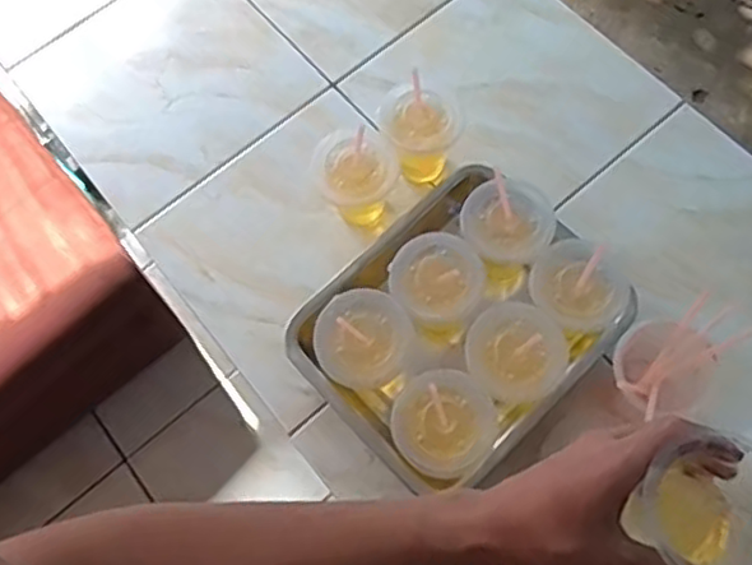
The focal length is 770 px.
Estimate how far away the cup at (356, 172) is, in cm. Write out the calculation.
Opposite edges: (362, 125), (362, 228)
True size: about 11.1 cm
Size in the image = 228 - 125 = 103 px
Depth = focal length * true size / size in the image = 770 * 11.1 / 103 = 83.0 cm
